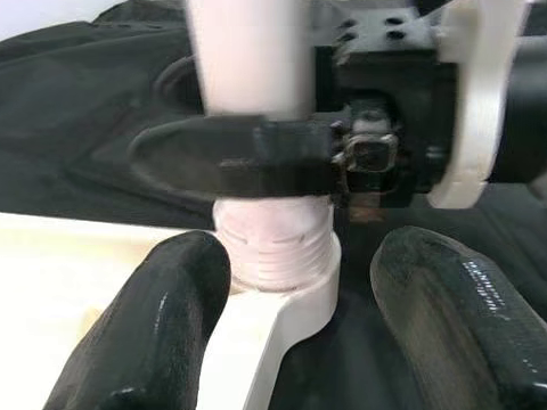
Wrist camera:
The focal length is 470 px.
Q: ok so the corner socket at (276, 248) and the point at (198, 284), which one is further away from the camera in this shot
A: the corner socket at (276, 248)
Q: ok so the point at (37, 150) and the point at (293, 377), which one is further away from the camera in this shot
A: the point at (37, 150)
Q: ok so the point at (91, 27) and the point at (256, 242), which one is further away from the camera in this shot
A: the point at (91, 27)
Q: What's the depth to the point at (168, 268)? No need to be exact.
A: Looks like 77 mm.
